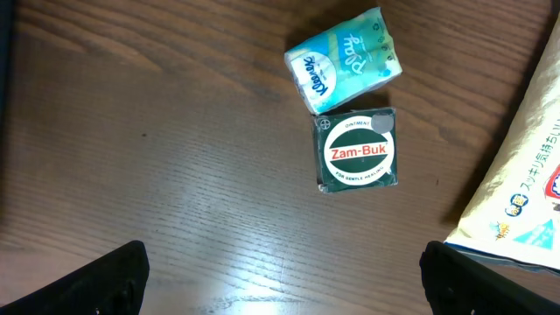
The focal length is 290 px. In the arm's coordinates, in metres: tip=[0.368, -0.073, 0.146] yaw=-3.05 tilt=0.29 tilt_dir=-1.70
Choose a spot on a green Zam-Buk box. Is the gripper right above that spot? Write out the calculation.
Green Zam-Buk box: at (354, 140)
Going straight down, the gripper lands at: (269, 166)
Error right in the picture ~ 0.067 m
Error up in the picture ~ 0.026 m
Picture right, in the arm's axes = (cos(yaw), sin(yaw)) = (cos(-3.05), sin(-3.05)) = (-0.996, -0.091)
Picture up, in the arm's axes = (-sin(yaw), cos(yaw)) = (0.091, -0.996)
Move = error right * picture right + error up * picture up = 0.067 * (-0.996, -0.091) + 0.026 * (0.091, -0.996) = (-0.064, -0.032) m
New position = tip + move = (0.368, -0.073) + (-0.064, -0.032) = (0.304, -0.105) m
Distance to move = sqrt((-0.064)**2 + (-0.032)**2) = 0.072 m
Lined up (within 0.02 m)? 0.072 >= 0.02, so no
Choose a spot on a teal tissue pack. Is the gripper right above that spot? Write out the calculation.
Teal tissue pack: at (343, 62)
Going straight down, the gripper lands at: (269, 166)
Error right in the picture ~ 0.052 m
Error up in the picture ~ 0.083 m
Picture right, in the arm's axes = (cos(yaw), sin(yaw)) = (cos(-3.05), sin(-3.05)) = (-0.996, -0.091)
Picture up, in the arm's axes = (-sin(yaw), cos(yaw)) = (0.091, -0.996)
Move = error right * picture right + error up * picture up = 0.052 * (-0.996, -0.091) + 0.083 * (0.091, -0.996) = (-0.044, -0.087) m
New position = tip + move = (0.368, -0.073) + (-0.044, -0.087) = (0.324, -0.160) m
Distance to move = sqrt((-0.044)**2 + (-0.087)**2) = 0.097 m
Lined up (within 0.02 m)? 0.097 >= 0.02, so no
